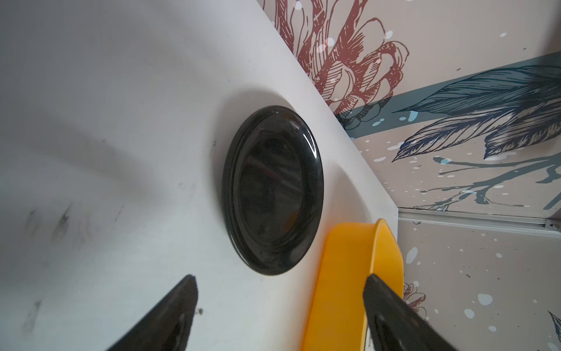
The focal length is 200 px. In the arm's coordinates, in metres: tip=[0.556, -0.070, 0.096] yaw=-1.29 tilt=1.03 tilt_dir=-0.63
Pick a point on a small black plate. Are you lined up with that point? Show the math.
Small black plate: at (273, 171)
Going straight down, the gripper lands at: (196, 253)
Offset right in the image: about 0.075 m
Offset up in the image: about 0.059 m
Image right, in the arm's axes = (cos(yaw), sin(yaw)) = (cos(-1.29), sin(-1.29)) = (0.277, -0.961)
Image up, in the arm's axes = (-sin(yaw), cos(yaw)) = (0.961, 0.277)
Move = offset right * image right + offset up * image up = 0.075 * (0.277, -0.961) + 0.059 * (0.961, 0.277) = (0.077, -0.056) m
New position = tip + move = (0.556, -0.070) + (0.077, -0.056) = (0.633, -0.126) m
Length of the move = sqrt(0.077^2 + (-0.056)^2) = 0.095 m
Lined up (within 0.02 m)? 0.095 >= 0.02, so no
